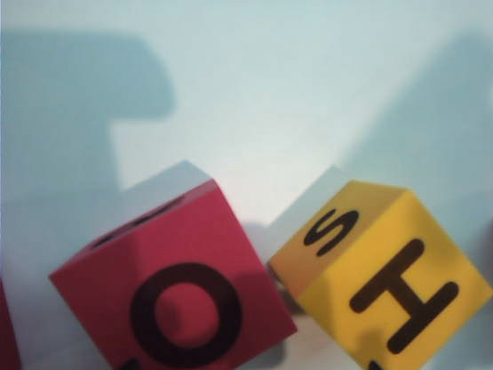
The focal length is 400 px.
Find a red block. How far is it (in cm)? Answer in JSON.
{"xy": [172, 293], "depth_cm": 11.4}
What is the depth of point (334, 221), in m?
0.151
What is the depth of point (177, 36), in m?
0.153
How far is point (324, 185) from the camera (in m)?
0.173
